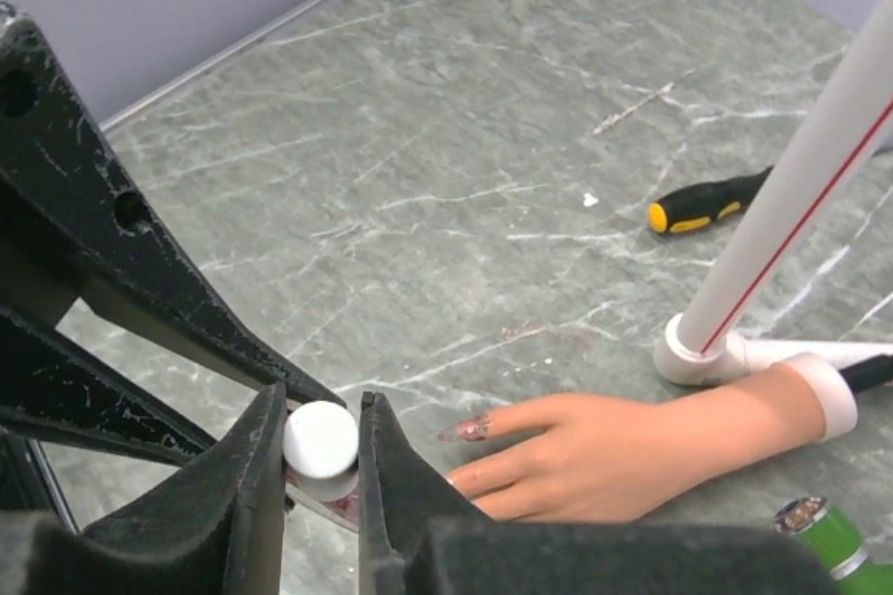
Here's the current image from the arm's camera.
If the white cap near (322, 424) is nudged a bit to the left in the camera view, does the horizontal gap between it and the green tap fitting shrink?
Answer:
No.
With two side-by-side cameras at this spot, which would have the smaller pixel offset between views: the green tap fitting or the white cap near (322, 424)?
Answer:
The green tap fitting.
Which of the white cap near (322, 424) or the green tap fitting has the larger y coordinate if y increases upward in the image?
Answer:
The white cap.
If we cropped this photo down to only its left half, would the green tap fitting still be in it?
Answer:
No.
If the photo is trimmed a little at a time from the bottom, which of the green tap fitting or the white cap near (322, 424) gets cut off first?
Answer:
The green tap fitting.
